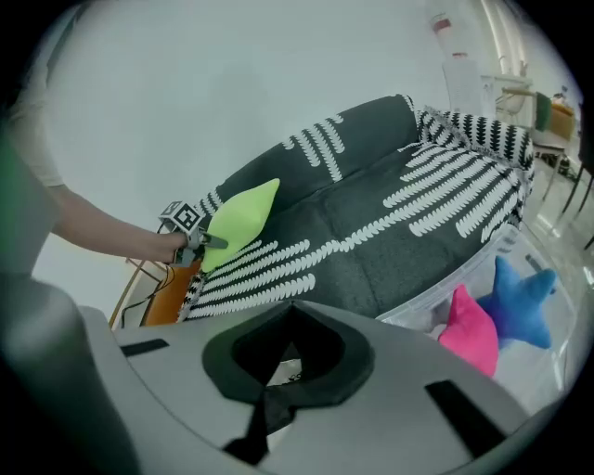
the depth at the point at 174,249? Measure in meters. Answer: 0.277
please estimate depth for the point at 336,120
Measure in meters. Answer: 0.538
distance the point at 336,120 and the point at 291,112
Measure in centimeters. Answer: 21.0
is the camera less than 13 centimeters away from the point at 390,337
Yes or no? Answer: Yes.
